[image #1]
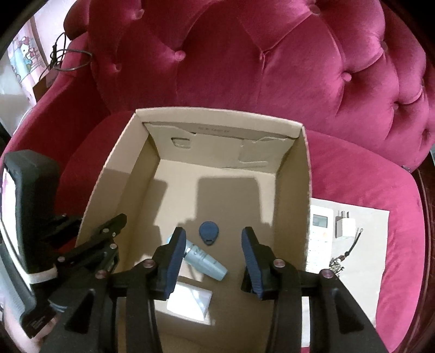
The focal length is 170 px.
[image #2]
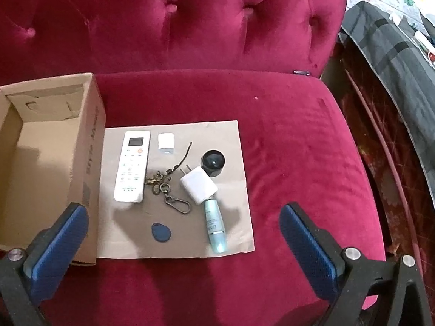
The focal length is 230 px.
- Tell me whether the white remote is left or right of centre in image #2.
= left
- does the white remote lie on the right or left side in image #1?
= right
